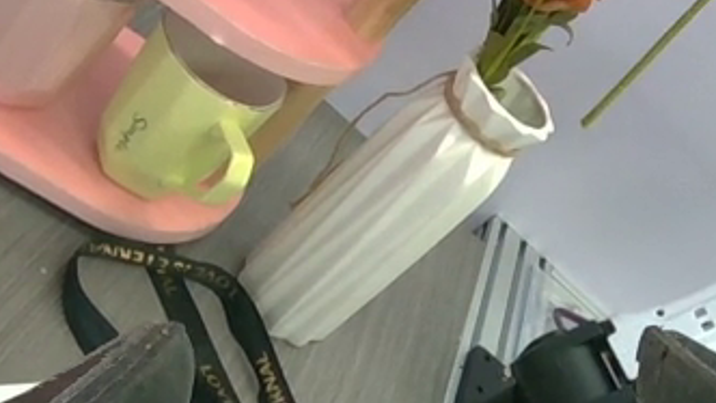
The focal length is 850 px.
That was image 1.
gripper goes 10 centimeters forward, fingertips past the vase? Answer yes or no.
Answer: no
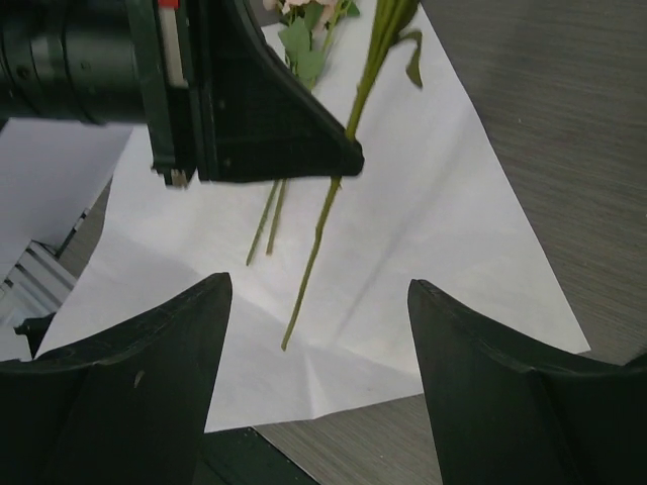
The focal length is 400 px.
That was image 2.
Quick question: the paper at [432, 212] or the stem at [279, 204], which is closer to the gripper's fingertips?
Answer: paper
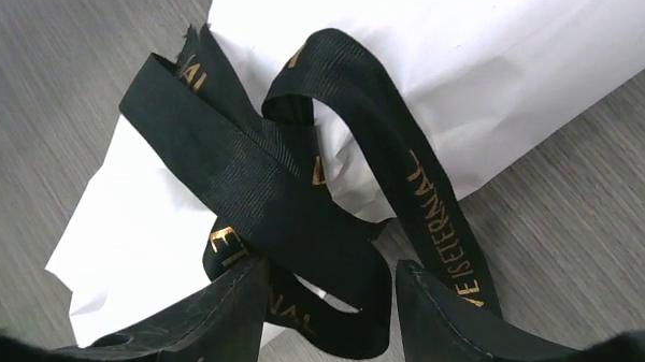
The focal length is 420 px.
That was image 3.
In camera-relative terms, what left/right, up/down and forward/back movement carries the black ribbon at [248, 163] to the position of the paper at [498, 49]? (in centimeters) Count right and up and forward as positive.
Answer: 6.9, 3.0, -0.8
